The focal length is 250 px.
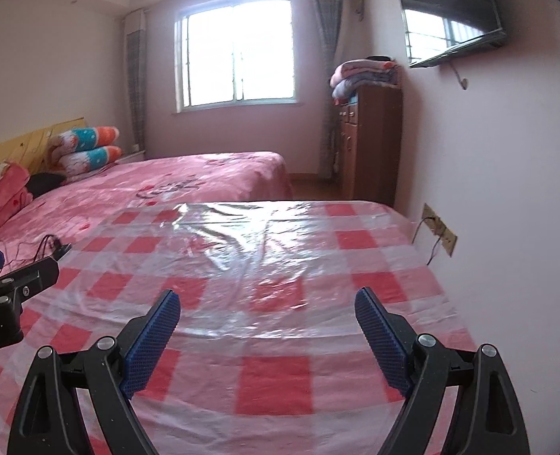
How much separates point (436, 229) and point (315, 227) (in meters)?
0.863

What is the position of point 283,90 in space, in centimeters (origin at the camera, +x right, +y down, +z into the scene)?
(5.1, -150.6, 238.7)

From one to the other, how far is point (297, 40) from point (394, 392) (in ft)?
9.284

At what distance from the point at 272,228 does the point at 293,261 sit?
3.90 inches

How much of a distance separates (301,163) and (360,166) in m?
1.208

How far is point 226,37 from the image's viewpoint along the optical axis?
2142mm

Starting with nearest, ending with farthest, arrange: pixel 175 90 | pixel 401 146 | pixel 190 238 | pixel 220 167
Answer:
pixel 190 238
pixel 220 167
pixel 401 146
pixel 175 90

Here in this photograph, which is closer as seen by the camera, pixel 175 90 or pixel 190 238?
pixel 190 238

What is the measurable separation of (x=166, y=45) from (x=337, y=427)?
3.390 metres

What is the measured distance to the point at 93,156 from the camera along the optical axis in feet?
5.260

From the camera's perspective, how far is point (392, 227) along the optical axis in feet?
1.255

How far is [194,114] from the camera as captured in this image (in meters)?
2.515

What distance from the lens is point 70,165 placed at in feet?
4.565

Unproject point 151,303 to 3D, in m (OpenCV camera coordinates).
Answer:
(-0.145, 0.087, 0.241)

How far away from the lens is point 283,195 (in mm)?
1590

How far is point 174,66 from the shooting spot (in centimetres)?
225.7

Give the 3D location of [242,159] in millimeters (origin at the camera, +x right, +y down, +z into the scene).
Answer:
(-227, -411, 1432)

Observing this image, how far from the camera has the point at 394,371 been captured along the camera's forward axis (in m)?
0.067

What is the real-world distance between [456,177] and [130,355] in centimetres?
106.5

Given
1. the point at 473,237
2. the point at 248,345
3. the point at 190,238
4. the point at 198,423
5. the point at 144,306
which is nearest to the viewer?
the point at 198,423

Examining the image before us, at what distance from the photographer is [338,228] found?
15.31 inches

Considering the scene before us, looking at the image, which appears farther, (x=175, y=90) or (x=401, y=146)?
(x=175, y=90)
